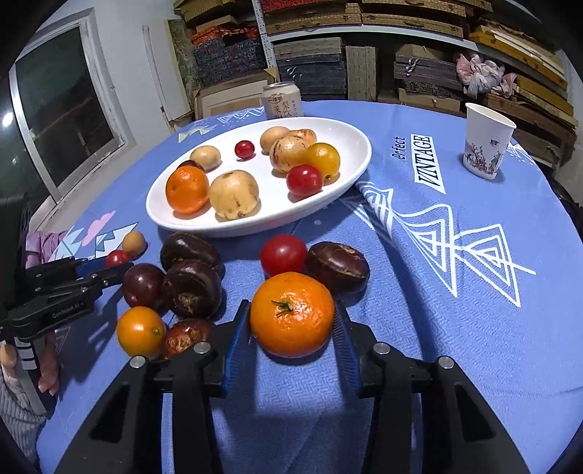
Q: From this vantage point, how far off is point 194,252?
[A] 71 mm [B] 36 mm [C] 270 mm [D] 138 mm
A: [D]
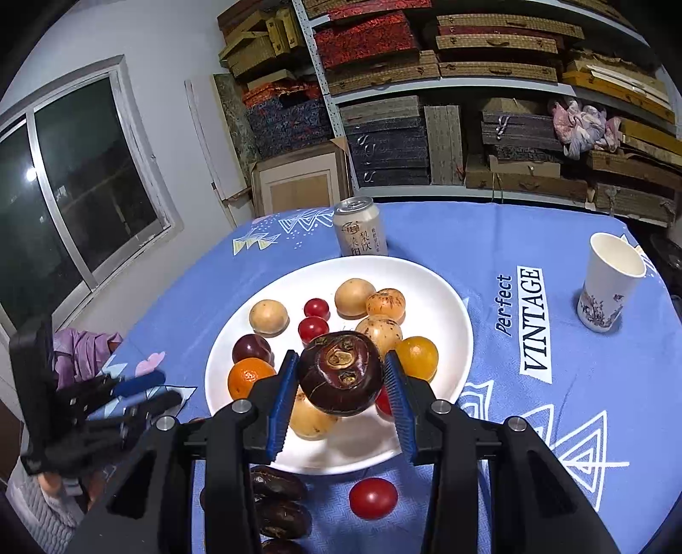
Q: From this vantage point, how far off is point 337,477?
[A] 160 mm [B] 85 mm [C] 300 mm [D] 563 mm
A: [A]
